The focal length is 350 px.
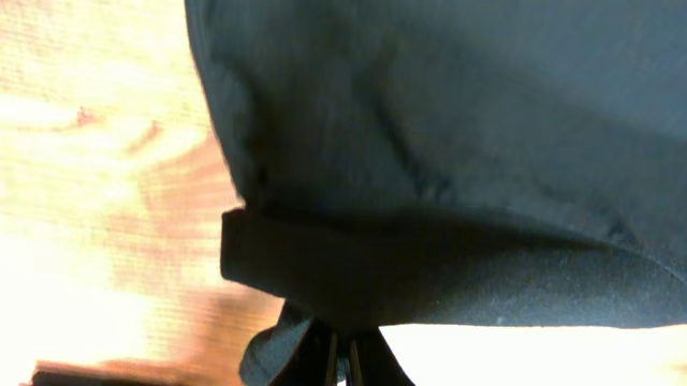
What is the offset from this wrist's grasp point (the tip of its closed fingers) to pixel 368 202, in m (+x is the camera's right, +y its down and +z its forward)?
(0.014, -0.029, 0.097)

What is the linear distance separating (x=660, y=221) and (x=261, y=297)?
9.44 inches

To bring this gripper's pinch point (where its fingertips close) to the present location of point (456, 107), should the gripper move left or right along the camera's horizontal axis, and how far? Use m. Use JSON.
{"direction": "right", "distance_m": 0.057}

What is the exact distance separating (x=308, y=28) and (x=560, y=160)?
0.147 m

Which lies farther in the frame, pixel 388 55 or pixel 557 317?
pixel 557 317

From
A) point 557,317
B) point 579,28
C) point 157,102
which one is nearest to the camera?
point 579,28

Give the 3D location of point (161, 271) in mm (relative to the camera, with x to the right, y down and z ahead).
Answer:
(-117, 50, 221)

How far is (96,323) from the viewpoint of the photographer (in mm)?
240

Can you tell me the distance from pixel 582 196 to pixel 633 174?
0.092 ft

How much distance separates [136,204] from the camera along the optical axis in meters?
0.203

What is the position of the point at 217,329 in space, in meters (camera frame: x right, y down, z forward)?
(-0.088, 0.094, 0.240)

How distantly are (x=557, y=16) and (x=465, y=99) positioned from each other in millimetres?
52

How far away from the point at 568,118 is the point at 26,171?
0.297m

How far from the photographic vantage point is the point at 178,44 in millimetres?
168

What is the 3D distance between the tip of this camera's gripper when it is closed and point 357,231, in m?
0.101

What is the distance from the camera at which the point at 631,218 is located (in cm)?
19.3

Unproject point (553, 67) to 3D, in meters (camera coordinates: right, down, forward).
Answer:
(0.100, -0.061, 0.166)

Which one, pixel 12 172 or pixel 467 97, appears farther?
pixel 12 172

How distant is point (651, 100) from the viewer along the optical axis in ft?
0.561

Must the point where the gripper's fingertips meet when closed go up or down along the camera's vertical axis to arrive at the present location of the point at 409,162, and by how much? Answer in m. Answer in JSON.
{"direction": "up", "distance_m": 0.050}

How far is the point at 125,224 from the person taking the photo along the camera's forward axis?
0.682ft

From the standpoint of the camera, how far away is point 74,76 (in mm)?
175

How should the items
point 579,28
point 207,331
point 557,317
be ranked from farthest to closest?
point 207,331
point 557,317
point 579,28

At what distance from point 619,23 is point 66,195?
0.301 m

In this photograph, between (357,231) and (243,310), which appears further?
(243,310)

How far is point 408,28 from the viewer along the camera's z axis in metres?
0.161

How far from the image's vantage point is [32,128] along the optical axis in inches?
7.32
